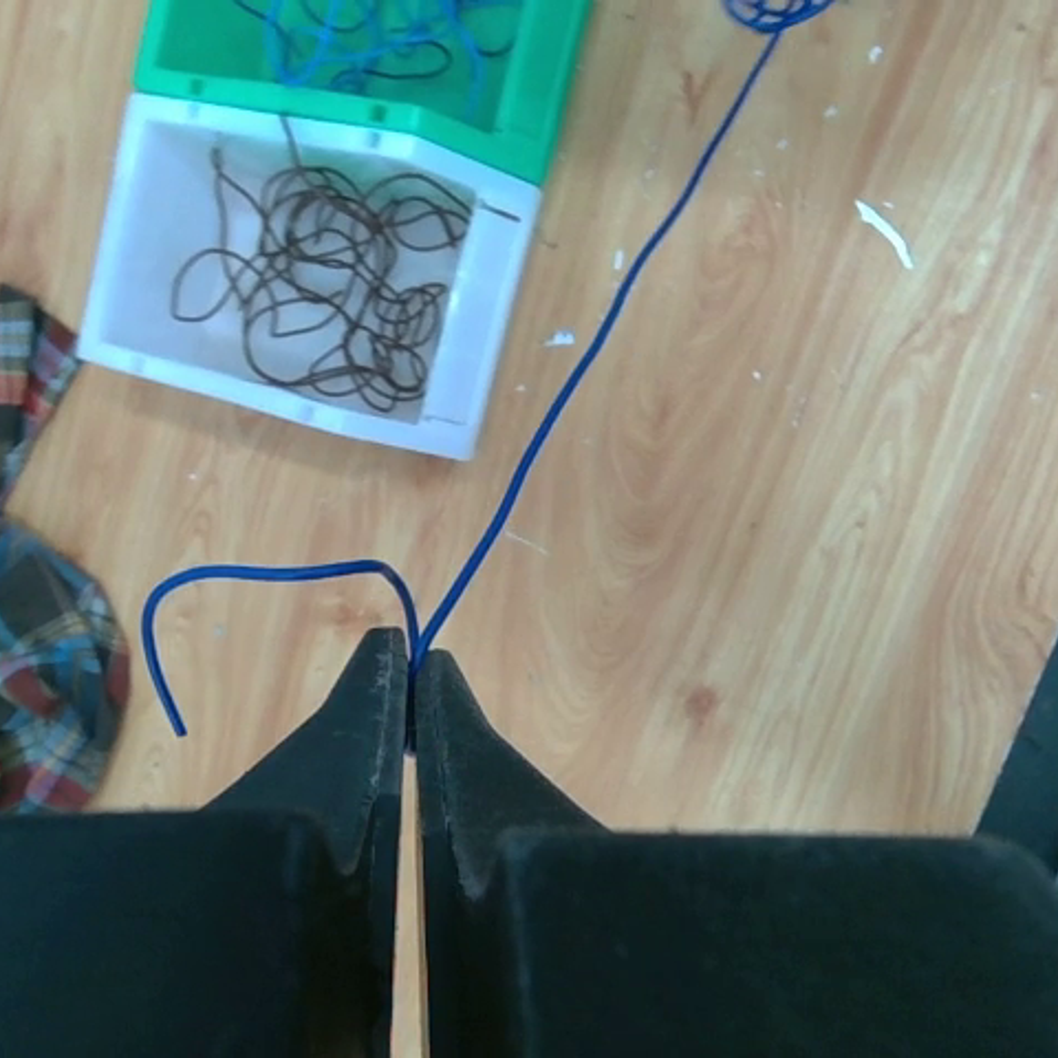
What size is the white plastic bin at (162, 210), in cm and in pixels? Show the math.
True size ≈ 18.4 cm
Edge pixels: (105, 225), (508, 314)
Apparent size = √((508 − 105)² + (314 − 225)²) = 413 px
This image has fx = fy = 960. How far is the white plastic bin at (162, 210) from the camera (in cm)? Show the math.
Distance = focal length × true size / apparent size = 960 × 18.4 / 413 = 42.8 cm
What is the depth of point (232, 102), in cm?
40.0
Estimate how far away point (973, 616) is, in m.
0.375
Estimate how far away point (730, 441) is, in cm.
40.7
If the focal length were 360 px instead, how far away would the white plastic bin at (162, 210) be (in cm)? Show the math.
Distance = focal length × true size / apparent size = 360 × 18.4 / 413 = 16.0 cm
